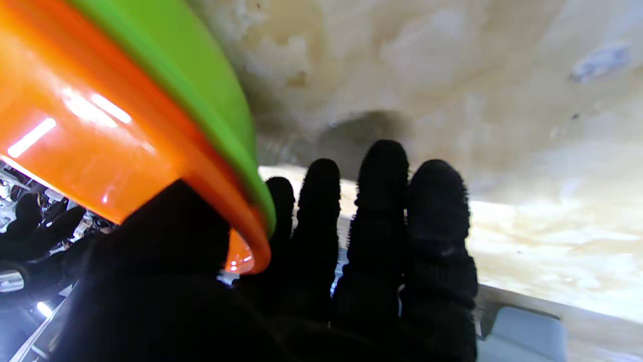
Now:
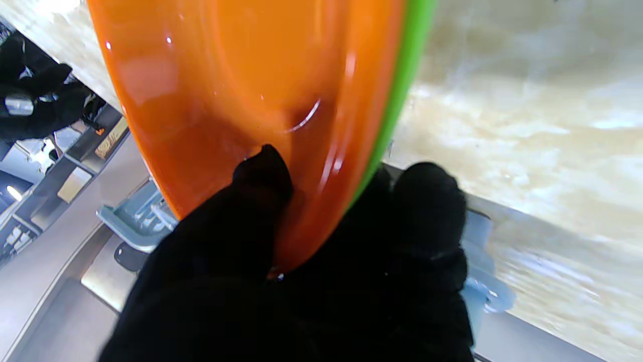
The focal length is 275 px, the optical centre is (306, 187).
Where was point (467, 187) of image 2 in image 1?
[520, 289]
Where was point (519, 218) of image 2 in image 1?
[599, 319]
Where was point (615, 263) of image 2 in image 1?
out of view
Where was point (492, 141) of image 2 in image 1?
[537, 247]
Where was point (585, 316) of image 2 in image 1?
out of view
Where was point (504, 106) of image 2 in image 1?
[541, 216]
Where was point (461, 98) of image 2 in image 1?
[484, 211]
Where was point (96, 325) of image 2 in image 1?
out of view
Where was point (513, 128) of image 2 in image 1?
[559, 235]
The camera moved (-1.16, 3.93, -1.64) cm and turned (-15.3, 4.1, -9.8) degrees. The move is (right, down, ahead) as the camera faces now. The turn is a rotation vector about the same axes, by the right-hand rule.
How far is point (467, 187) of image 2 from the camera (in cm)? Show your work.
Match in image 1: (520, 289)
Lens distortion: small
Without the rotation = (520, 289) rotated by (15.3, -4.1, 9.8) degrees = (465, 237)
Parallax in y = 237 - 187 = 50 px
Pixels from centre = 237 - 187 = 50 px
Depth = (focal length * move down - pixels from centre * move ahead) / parallax = (275 * 3.93 - 50 * (-1.64)) / 50 = (1080.75 - (-82)) / 50 = 1162.75 / 50 = 23.3 cm
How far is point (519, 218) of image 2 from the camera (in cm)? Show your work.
Match in image 1: (599, 319)
Lens distortion: too large to triangulate
Depth ~ 22.2 cm
